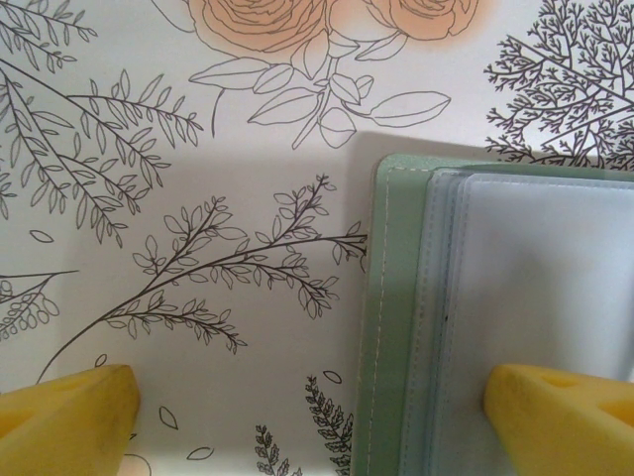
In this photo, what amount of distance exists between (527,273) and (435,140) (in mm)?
39

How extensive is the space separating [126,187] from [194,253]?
0.023 metres

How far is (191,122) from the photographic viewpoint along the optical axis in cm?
9.4

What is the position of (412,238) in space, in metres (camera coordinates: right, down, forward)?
(0.021, 0.000, 0.087)

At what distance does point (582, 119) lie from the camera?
9.8 centimetres

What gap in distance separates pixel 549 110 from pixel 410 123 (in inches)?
1.43

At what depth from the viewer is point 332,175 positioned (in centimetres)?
9.6

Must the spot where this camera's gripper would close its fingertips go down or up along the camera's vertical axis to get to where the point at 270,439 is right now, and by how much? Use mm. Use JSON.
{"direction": "down", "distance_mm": 17}

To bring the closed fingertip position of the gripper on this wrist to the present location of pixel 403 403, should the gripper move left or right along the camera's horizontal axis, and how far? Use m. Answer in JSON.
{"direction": "right", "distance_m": 0.018}

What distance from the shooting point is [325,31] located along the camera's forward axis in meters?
0.095

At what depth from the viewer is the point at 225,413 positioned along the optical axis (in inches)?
3.84

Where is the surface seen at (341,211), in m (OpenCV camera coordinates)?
(0.005, -0.007, 0.097)

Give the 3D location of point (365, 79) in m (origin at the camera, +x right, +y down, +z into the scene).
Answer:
(0.011, -0.040, 0.096)

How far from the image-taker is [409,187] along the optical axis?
3.40 inches

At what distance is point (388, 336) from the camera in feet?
0.295

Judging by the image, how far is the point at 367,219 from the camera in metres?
0.097

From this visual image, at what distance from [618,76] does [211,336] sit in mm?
123

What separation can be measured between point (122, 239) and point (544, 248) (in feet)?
0.327

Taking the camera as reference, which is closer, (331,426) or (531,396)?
(531,396)

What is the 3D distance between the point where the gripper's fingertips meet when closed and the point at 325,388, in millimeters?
6

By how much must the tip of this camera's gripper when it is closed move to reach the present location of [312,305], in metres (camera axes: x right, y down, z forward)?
(-0.004, -0.017, 0.004)

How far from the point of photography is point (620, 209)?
0.086 metres
